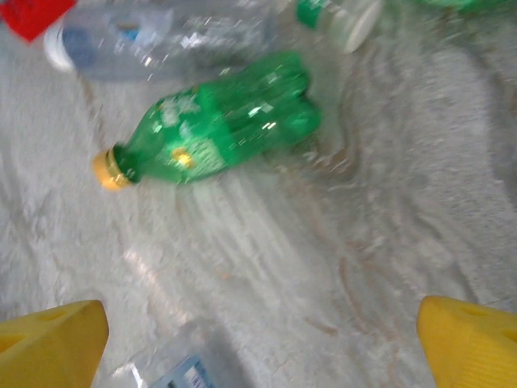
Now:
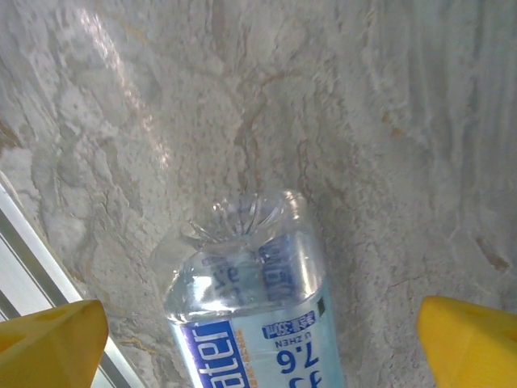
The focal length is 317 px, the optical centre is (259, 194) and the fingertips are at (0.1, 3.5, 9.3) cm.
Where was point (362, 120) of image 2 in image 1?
[205, 277]
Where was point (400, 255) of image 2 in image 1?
[265, 349]
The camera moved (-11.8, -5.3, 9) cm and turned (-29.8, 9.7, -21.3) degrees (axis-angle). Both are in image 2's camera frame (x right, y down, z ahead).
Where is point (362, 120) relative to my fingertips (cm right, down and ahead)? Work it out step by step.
In image 1: (205, 277)
Lens distortion: small
With the camera's turn undone = (205, 277) rotated by (29.8, -9.7, 21.3) degrees = (149, 73)
Parallax in x = 149 − 362 = -213 px
Pixels from centre = 149 − 259 = -110 px
Depth = (focal length × move right − pixels from centre × move ahead) ÷ parallax = (317 × (-11.8) − (-110) × 9) ÷ (-213) = (-3740.6 − (-990)) ÷ (-213) = -2750.6 ÷ (-213) = 12.9 cm
Right of the camera = (x − centre x) × depth ÷ focal length = (362 − 259) × 12.9 ÷ 317 = 4.2 cm
Down from the camera = (y − centre y) × depth ÷ focal length = (120 − 194) × 12.9 ÷ 317 = -3.0 cm
Offset = (right, down, depth) − fingertips = (4.2, -3.0, 12.9) − (0.1, 3.5, 9.3) = (4.1, -6.5, 3.6) cm
Would the fingertips close on that exact spot? no
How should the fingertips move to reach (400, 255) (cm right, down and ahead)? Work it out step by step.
In image 1: (265, 349)
Lens distortion: small
With the camera's turn undone = (265, 349) rotated by (29.8, -9.7, 21.3) degrees = (190, 160)
Parallax in x = 190 − 400 = -210 px
Pixels from centre = 190 − 259 = -69 px
Depth = (focal length × move right − pixels from centre × move ahead) ÷ parallax = (317 × (-11.8) − (-69) × 9) ÷ (-210) = (-3740.6 − (-621)) ÷ (-210) = -3119.6 ÷ (-210) = 14.9 cm
Right of the camera = (x − centre x) × depth ÷ focal length = (400 − 259) × 14.9 ÷ 317 = 6.6 cm
Down from the camera = (y − centre y) × depth ÷ focal length = (255 − 194) × 14.9 ÷ 317 = 2.9 cm
Offset = (right, down, depth) − fingertips = (6.6, 2.9, 14.9) − (0.1, 3.5, 9.3) = (6.5, -0.6, 5.6) cm
Would the fingertips close on that exact spot? no
